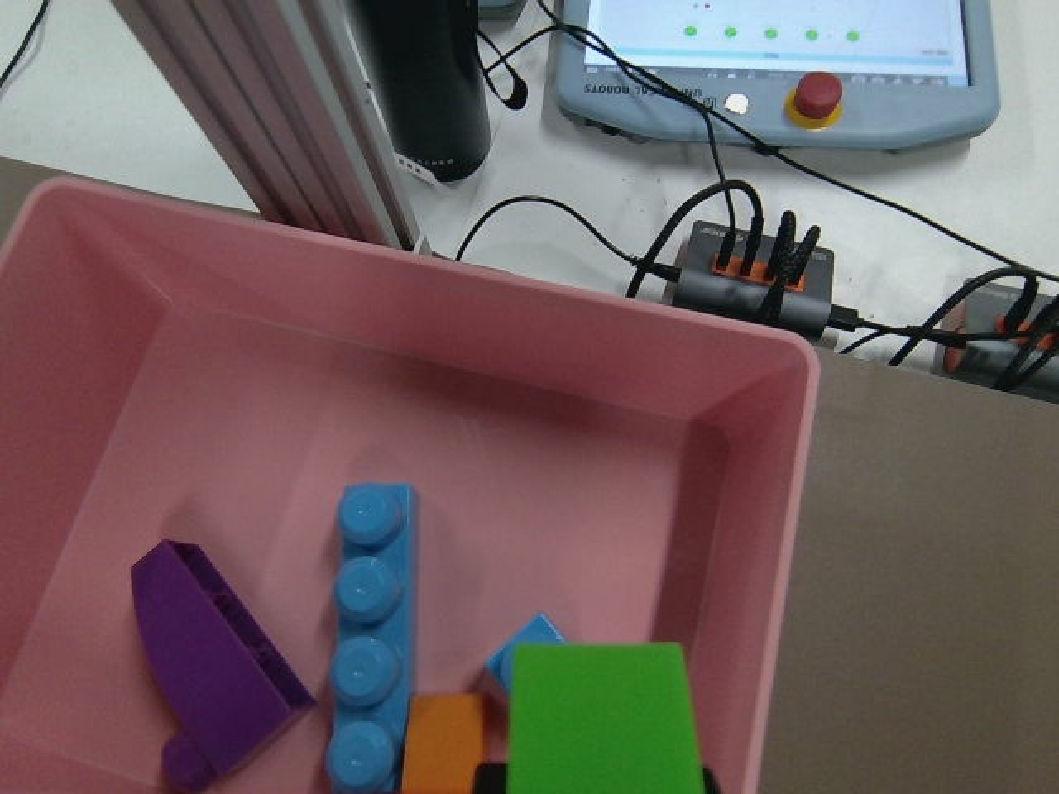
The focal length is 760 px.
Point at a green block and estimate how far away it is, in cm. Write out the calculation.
Location: (601, 712)
Edges: (510, 718), (694, 718)
Apparent size = 694 - 510 = 184 px
Actual size ≈ 3.3 cm
Depth = focal length · actual size / apparent size = 760 · 3.3 / 184 = 13.6 cm
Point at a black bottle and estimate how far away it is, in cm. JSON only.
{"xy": [417, 45], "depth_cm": 42.1}
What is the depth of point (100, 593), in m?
0.364
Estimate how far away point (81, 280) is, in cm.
34.7
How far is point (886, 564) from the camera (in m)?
0.351
